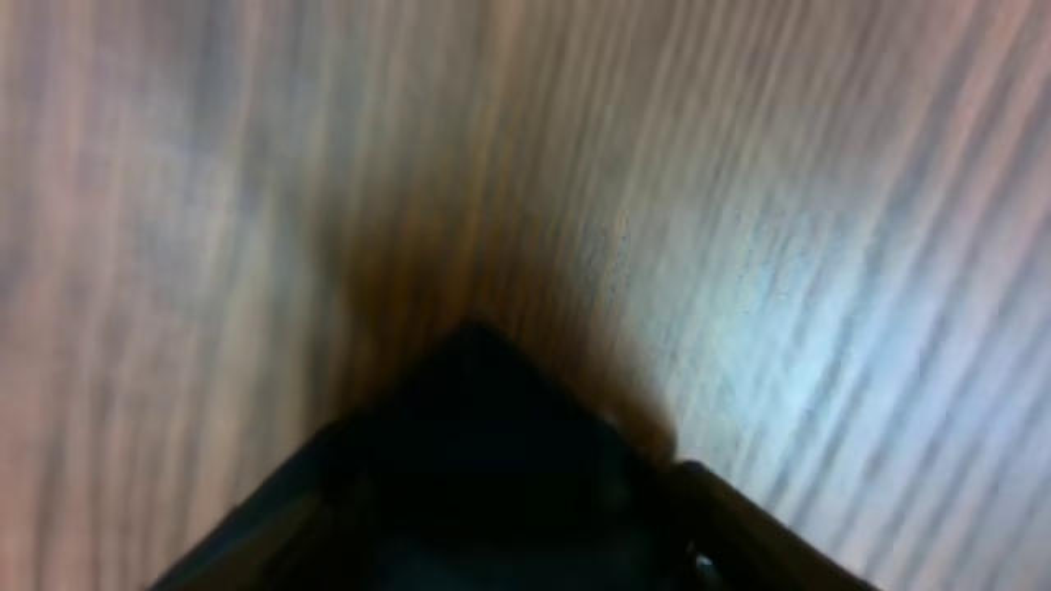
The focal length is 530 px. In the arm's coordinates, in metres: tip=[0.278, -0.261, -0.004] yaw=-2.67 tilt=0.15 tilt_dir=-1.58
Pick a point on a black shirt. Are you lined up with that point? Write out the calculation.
Black shirt: pixel (478, 412)
Going straight down, the gripper lands at: (519, 488)
Error right in the picture ≈ -0.007 m
Error up in the picture ≈ 0.017 m
Picture right, in the arm's axes = (cos(yaw), sin(yaw)) = (cos(-2.67), sin(-2.67)) = (-0.891, -0.454)
Picture up, in the arm's axes = (-sin(yaw), cos(yaw)) = (0.454, -0.891)
Move = error right × picture right + error up × picture up = -0.007 × (-0.891, -0.454) + 0.017 × (0.454, -0.891) = (0.014, -0.012) m
New position = tip + move = (0.278, -0.261) + (0.014, -0.012) = (0.292, -0.273) m
Distance to move = √(0.014² + (-0.012)²) = 0.018 m
Lined up (within 0.02 m)? 0.018 < 0.02, so yes
